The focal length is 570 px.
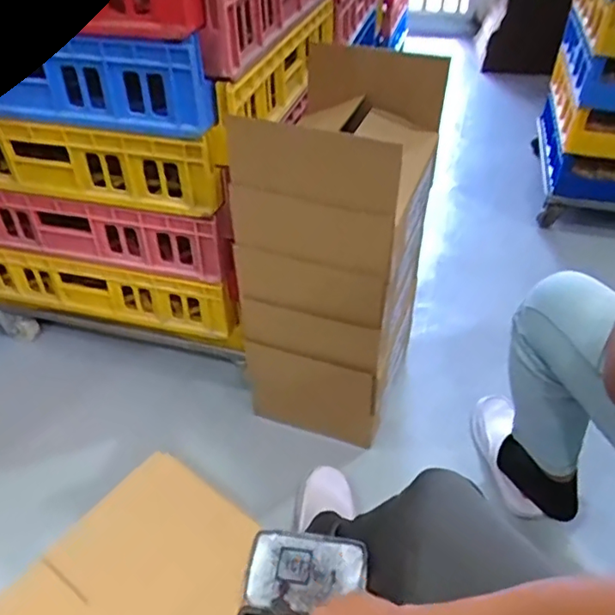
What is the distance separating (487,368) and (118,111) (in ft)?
3.076

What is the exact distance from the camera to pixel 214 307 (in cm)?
115.0

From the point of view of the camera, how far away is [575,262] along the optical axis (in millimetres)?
1903

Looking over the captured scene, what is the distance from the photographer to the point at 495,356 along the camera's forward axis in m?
1.318

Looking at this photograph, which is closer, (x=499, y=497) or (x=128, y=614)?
(x=128, y=614)

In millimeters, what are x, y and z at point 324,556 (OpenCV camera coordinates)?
(21, 306, 700)

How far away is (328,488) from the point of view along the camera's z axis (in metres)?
1.121

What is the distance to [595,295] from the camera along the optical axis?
0.836 m

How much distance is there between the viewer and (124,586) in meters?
0.689

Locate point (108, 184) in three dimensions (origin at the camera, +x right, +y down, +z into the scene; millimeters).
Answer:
(-362, -225, 1038)

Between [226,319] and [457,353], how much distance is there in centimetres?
57.5

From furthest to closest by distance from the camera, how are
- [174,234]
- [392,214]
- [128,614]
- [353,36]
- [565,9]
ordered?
[565,9], [353,36], [174,234], [392,214], [128,614]

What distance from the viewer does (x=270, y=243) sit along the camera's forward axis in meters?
0.936

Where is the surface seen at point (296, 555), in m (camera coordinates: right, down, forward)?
(-0.013, 0.306, 0.703)

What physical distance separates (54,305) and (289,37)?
776 mm

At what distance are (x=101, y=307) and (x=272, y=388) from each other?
0.420 metres

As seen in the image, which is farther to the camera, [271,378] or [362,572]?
[271,378]

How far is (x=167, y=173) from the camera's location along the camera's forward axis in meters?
1.000

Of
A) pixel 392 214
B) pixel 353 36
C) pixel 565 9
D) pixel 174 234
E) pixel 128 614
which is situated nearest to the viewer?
pixel 128 614

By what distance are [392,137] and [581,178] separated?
935mm

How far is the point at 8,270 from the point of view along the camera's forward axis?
1.273 metres

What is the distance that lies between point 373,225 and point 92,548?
22.45 inches

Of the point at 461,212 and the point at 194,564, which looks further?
the point at 461,212
